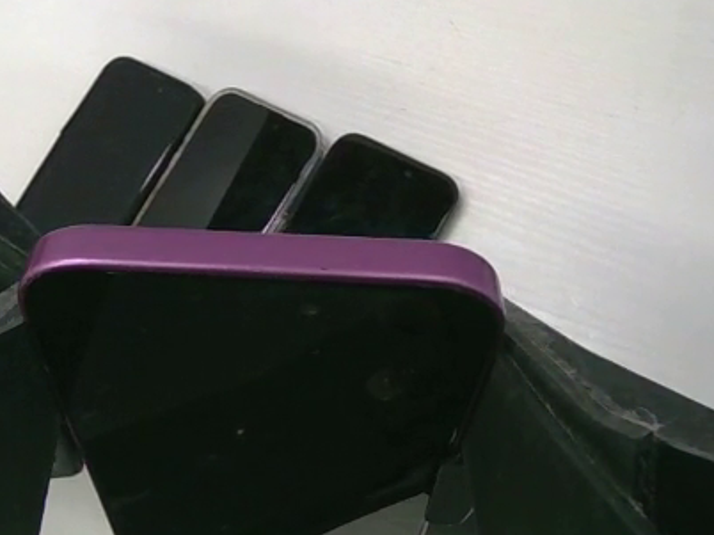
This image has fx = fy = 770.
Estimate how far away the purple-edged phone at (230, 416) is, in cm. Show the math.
Actual size ≈ 6.4 cm
Edge pixels: (62, 408), (461, 427)
Size in pixels = sqrt((461 - 62)^2 + (427 - 408)^2) = 399 px
Depth = focal length * actual size / size in pixels = 770 * 6.4 / 399 = 12.4 cm
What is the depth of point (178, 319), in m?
0.110
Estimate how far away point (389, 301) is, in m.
0.106
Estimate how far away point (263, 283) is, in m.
0.104
